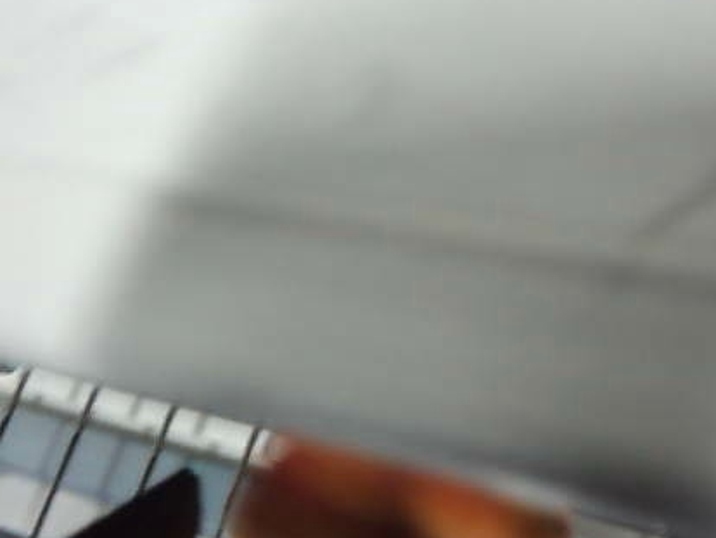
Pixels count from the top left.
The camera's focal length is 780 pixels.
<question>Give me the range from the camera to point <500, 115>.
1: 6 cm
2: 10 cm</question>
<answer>2</answer>
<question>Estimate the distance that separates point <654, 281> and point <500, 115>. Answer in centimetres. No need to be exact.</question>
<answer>3 cm</answer>
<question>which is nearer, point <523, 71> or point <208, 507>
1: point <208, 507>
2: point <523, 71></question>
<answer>2</answer>
